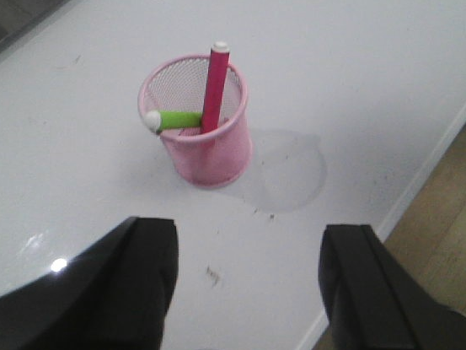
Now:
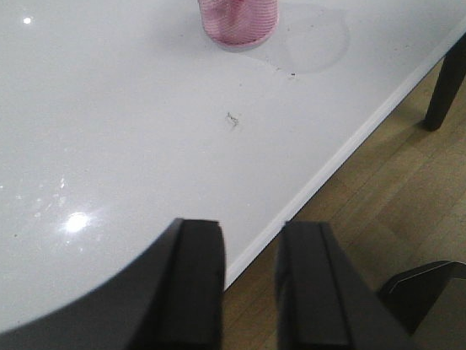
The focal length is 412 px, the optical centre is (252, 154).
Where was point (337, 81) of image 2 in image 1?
[318, 222]
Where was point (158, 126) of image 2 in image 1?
hidden
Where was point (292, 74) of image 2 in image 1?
[271, 216]
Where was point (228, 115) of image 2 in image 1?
[208, 269]
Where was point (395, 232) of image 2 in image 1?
hidden
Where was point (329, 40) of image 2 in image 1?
[305, 173]
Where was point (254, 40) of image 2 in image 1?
[229, 178]
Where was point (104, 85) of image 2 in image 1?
[75, 240]
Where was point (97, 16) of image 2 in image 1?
[62, 154]
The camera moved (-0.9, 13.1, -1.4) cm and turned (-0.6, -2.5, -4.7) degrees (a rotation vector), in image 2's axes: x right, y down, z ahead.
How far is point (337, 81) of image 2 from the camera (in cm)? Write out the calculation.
Match in image 1: (318, 222)
Lens distortion: small
Without the rotation = (318, 222) rotated by (0.6, 2.5, 4.7) degrees = (331, 224)
Disparity in y = 224 - 81 = 143 px
Pixels from centre = 224 - 154 = 70 px
Depth = (focal length * move down - pixels from centre * move ahead) / disparity = (412 * 13.1 - 70 * (-1.4)) / 143 = (5397.2 - (-98)) / 143 = 5495.2 / 143 = 38.4 cm
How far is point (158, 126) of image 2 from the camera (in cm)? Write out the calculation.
Match in image 1: hidden, so can't triangulate
Estimated depth ~ 38.3 cm
